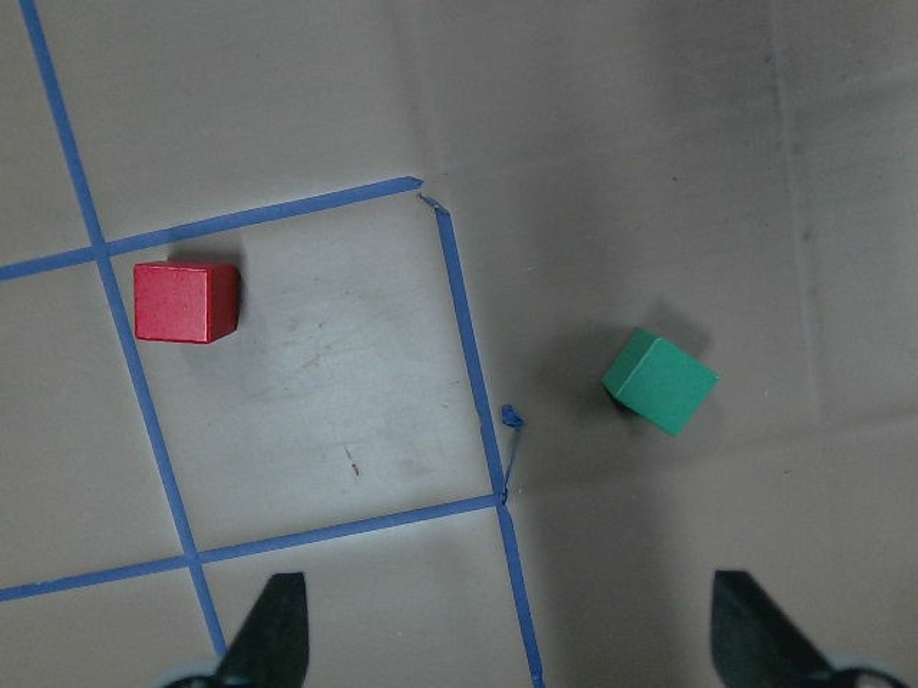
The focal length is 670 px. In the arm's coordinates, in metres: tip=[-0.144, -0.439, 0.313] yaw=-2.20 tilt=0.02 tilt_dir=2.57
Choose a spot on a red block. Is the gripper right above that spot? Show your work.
Red block: pixel (187, 301)
Where the gripper would land: (482, 366)
Gap right in the picture: about -0.187 m
Gap up in the picture: about 0.055 m
Picture right, in the arm's axes = (cos(yaw), sin(yaw)) = (cos(-2.20), sin(-2.20)) = (-0.589, -0.808)
Picture up, in the arm's axes = (-sin(yaw), cos(yaw)) = (0.808, -0.589)
Move = gap right * picture right + gap up * picture up = -0.187 * (-0.589, -0.808) + 0.055 * (0.808, -0.589) = (0.155, 0.119) m
Target = tip + move = (-0.144, -0.439) + (0.155, 0.119) = (0.011, -0.320) m
Distance to move = sqrt(0.155^2 + 0.119^2) = 0.195 m
Lined up (within 0.02 m)? 0.195 >= 0.02, so no
